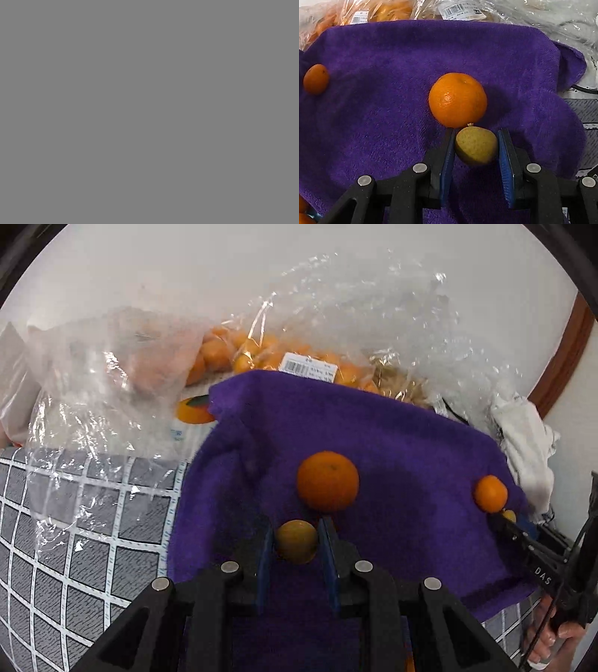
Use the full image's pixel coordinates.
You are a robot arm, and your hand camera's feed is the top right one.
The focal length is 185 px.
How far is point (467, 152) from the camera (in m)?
0.101
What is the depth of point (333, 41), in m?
0.216
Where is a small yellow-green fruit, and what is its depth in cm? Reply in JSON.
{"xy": [475, 145], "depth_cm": 10.1}
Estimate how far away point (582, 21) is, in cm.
21.8
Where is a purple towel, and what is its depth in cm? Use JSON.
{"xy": [377, 92], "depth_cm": 16.9}
